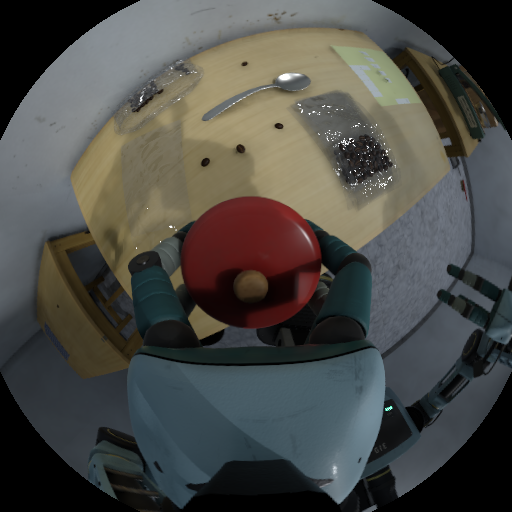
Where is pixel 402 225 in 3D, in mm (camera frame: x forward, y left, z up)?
(929, -1110, 231)

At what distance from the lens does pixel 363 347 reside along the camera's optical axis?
0.104 ft

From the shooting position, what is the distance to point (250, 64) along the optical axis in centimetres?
14.1

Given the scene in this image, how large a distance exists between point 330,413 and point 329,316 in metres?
0.03

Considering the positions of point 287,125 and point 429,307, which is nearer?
point 287,125

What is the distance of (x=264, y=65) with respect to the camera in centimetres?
14.3

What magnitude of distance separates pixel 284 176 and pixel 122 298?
1440 millimetres

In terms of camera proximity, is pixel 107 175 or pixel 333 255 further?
pixel 107 175

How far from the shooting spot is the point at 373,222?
22.1cm

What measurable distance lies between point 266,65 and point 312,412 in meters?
0.35

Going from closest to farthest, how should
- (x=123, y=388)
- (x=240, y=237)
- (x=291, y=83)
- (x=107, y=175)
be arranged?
1. (x=240, y=237)
2. (x=291, y=83)
3. (x=107, y=175)
4. (x=123, y=388)

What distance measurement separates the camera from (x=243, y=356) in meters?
0.03

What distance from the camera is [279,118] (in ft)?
0.58

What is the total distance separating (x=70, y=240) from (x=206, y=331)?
0.53 metres

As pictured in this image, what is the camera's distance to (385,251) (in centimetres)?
98.1

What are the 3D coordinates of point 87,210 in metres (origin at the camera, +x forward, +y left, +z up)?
(0.195, 0.314, 0.085)

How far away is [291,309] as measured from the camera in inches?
3.55

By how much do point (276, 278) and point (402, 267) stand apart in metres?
1.53

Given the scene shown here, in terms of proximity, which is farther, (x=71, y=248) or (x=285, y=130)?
(x=71, y=248)

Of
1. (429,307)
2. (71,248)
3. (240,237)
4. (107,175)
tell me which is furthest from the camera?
(429,307)

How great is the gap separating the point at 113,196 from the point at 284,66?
348 mm

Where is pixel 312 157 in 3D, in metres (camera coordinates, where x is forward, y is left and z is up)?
(0.193, -0.076, 0.133)

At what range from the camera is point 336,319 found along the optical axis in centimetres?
4.6
